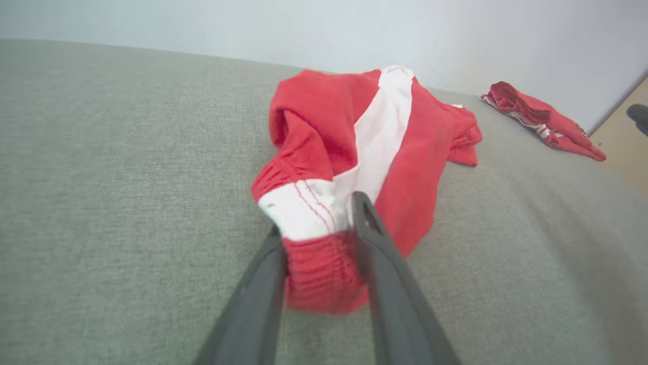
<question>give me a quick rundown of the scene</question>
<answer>A gripper is at a bunched-up red and white cloth on a grey-green surface. Another, smaller red cloth lies toward the far right. Behind the surface is a plain pale wall.</answer>
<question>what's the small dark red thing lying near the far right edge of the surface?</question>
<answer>a crumpled piece of fabric</answer>
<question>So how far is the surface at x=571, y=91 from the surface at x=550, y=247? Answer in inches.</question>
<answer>39.1 inches</answer>
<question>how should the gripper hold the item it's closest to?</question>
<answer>pinch a fold of the fabric gently</answer>
